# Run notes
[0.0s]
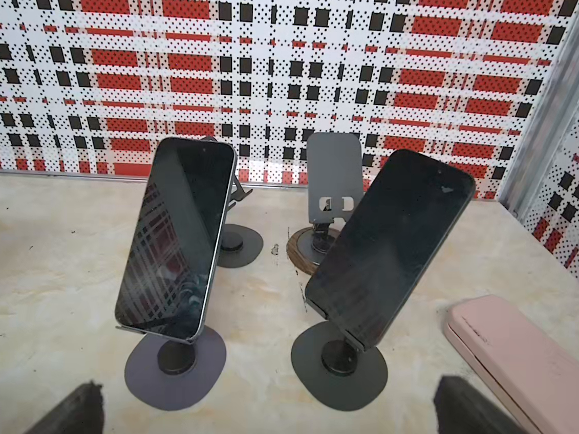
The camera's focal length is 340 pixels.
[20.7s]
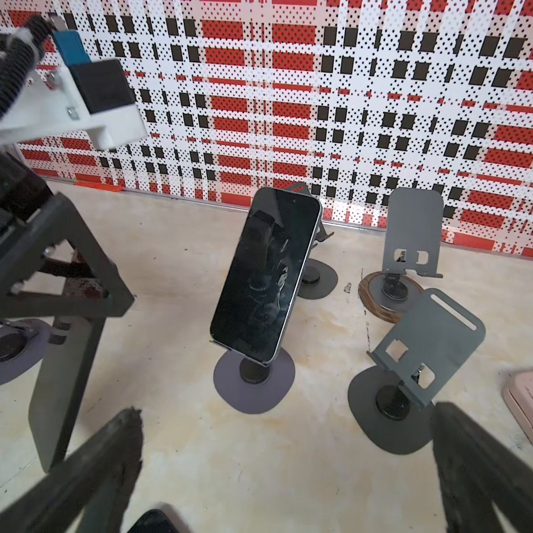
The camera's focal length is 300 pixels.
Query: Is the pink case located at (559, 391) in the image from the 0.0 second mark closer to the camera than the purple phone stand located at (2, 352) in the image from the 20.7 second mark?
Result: yep
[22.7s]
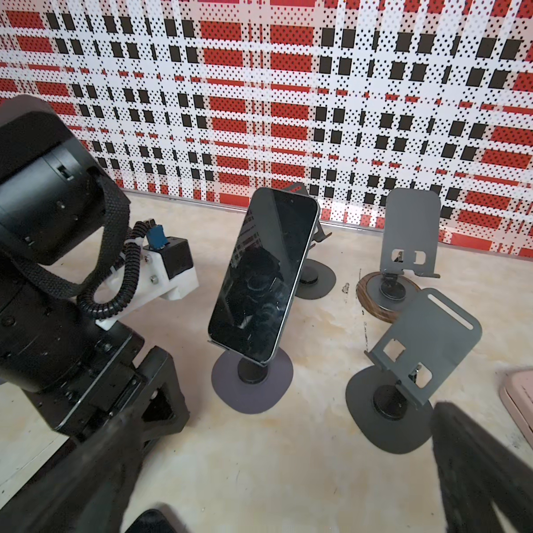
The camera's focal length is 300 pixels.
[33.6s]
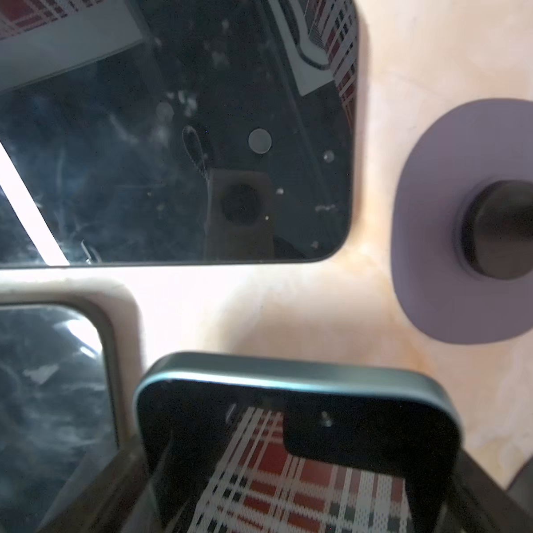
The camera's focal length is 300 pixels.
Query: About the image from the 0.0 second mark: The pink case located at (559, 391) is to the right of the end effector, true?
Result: yep
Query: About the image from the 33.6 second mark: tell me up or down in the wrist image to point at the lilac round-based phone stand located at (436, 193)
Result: up
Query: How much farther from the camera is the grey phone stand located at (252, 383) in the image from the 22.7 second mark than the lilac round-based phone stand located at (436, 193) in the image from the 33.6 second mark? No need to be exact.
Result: 210 mm
